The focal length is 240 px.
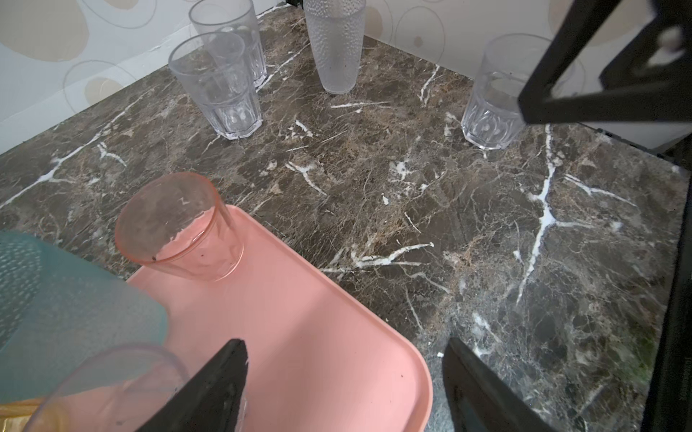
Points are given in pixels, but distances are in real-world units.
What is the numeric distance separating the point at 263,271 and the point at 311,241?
55 millimetres

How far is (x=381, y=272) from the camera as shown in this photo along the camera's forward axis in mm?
237

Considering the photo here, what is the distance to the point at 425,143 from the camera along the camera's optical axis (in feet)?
1.03

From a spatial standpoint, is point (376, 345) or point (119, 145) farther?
point (119, 145)

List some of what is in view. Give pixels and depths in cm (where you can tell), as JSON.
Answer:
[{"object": "teal glass", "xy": [56, 299]}, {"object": "pink glass", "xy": [179, 228]}, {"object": "pink tray", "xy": [318, 318], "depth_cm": 21.6}]

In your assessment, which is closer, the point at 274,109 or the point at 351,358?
the point at 351,358

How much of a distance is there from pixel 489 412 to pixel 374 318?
14.3 centimetres

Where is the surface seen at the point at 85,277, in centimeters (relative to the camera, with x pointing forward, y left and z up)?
(14.3, 15.3, -3.4)

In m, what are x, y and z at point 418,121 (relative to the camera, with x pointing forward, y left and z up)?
(0.333, -0.103, 0.122)

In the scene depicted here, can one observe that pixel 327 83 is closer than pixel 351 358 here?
No

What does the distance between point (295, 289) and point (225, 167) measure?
17.8 cm

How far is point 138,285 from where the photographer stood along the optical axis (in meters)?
0.24

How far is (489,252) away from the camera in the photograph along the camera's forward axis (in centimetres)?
24.3

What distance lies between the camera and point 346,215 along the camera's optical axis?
0.27m

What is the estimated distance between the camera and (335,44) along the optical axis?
0.31m

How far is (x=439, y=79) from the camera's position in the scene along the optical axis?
374mm

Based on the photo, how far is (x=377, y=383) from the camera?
0.19 m

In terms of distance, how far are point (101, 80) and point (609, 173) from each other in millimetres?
739
